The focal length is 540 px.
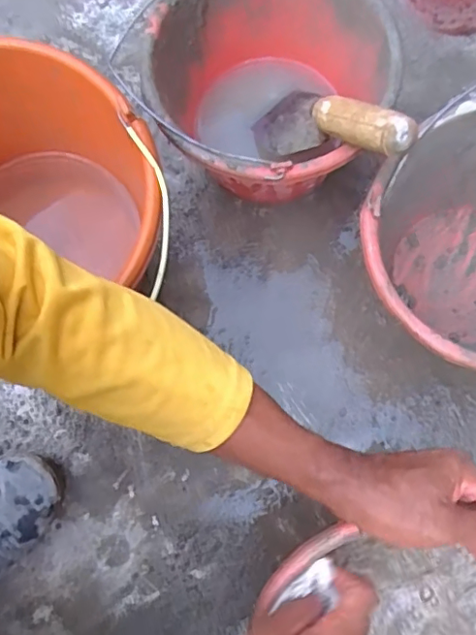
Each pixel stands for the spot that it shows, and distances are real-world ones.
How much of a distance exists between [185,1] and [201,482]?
1.603 feet

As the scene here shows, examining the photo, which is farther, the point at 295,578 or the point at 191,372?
the point at 295,578

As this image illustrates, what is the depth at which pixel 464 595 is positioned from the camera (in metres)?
0.49

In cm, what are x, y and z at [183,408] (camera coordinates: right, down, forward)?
(-3.3, 5.5, 33.6)

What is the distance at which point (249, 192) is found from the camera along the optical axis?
592 mm

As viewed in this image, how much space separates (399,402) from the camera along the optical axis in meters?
0.58

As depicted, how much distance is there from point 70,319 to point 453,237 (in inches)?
18.66

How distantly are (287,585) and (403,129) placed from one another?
34.8 centimetres

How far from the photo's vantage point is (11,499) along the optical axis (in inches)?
21.35

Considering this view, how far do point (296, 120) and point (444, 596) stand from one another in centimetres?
50.3

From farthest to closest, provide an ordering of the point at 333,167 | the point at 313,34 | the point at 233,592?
the point at 313,34 > the point at 233,592 > the point at 333,167

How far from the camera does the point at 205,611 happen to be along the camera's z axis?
552 mm

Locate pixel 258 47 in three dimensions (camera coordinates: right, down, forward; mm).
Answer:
(24, -312, 619)

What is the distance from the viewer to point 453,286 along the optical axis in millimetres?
602

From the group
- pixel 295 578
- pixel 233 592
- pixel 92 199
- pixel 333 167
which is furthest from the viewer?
pixel 92 199

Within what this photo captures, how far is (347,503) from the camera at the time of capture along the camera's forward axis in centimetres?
36.9

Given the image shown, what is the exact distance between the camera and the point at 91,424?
23.72 inches

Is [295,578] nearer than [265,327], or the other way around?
[295,578]

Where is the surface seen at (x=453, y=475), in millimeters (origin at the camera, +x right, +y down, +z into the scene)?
(152, 111, 383)

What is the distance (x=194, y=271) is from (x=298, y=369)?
16.4 centimetres

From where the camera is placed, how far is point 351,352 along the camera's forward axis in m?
0.60

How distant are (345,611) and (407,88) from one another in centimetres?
58.7

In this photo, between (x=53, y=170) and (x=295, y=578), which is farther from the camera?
(x=53, y=170)
